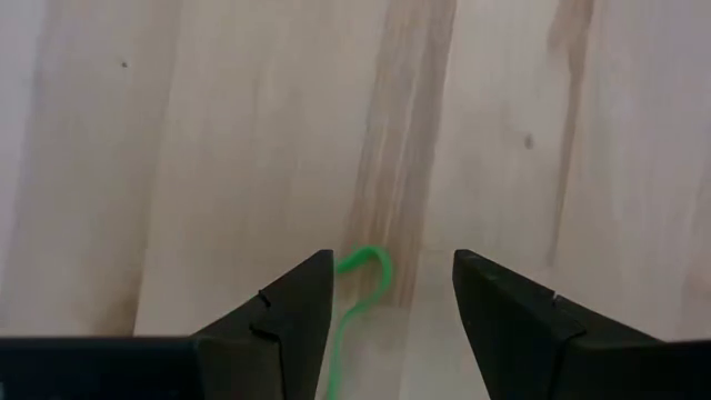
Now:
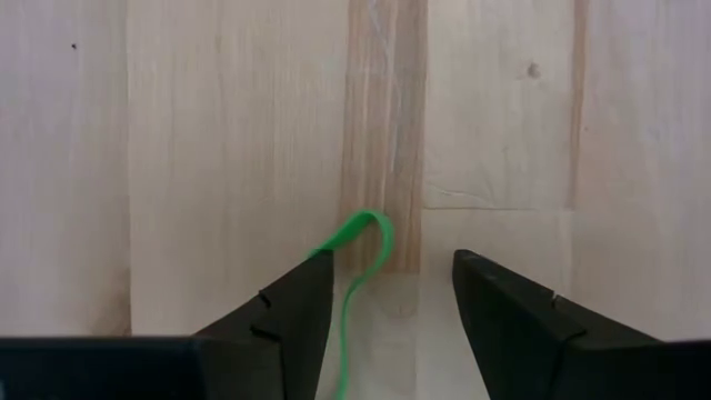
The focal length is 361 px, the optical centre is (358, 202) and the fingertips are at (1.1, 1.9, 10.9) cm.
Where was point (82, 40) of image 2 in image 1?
[133, 61]
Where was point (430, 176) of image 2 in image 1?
[431, 223]
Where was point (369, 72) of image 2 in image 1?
[388, 124]
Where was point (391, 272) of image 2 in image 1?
[386, 306]
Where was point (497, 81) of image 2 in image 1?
[498, 146]
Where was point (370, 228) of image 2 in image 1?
[370, 263]
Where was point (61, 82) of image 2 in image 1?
[106, 93]
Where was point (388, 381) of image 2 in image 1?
out of view
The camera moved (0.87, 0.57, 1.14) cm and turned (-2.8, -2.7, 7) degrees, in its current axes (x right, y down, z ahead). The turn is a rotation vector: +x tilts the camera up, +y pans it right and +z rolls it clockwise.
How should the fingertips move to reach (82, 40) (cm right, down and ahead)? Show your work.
Match in image 1: (133, 61)
Lens distortion: small
Corrected for the turn = (133, 61) rotated by (2.8, 2.7, -7) degrees = (136, 72)
Parallax in x = 136 - 82 = 54 px
Pixels from centre = 136 - 358 = -222 px
Depth = (focal length × move right - pixels from centre × move ahead) / parallax = (361 × 0.87 - (-222) × 1.14) / 54 = (314.07 - (-253.08)) / 54 = 567.15 / 54 = 10.5 cm
Right of the camera = (x - centre x) × depth / focal length = (82 - 358) × 10.5 / 361 = -8.0 cm
Down from the camera = (y - centre y) × depth / focal length = (40 - 202) × 10.5 / 361 = -4.7 cm
Offset = (right, down, depth) - fingertips = (-8.0, -4.7, 10.5) - (1.1, 1.9, 10.9) = (-9.1, -6.6, -0.4) cm
If I closed now, would that point be between the fingertips? no
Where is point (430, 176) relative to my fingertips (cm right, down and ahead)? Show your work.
Match in image 1: (431, 223)
Lens distortion: small
Corrected for the turn = (431, 223) rotated by (2.8, 2.7, -7) degrees = (450, 195)
Parallax in x = 450 - 430 = 20 px
Pixels from centre = 450 - 358 = 92 px
Depth = (focal length × move right - pixels from centre × move ahead) / parallax = (361 × 0.87 - 92 × 1.14) / 20 = (314.07 - 104.88) / 20 = 209.19 / 20 = 10.5 cm
Right of the camera = (x - centre x) × depth / focal length = (430 - 358) × 10.5 / 361 = 2.1 cm
Down from the camera = (y - centre y) × depth / focal length = (176 - 202) × 10.5 / 361 = -0.8 cm
Offset = (right, down, depth) - fingertips = (2.1, -0.8, 10.5) - (1.1, 1.9, 10.9) = (1.0, -2.7, -0.4) cm
If I closed now, would that point be between the fingertips? no
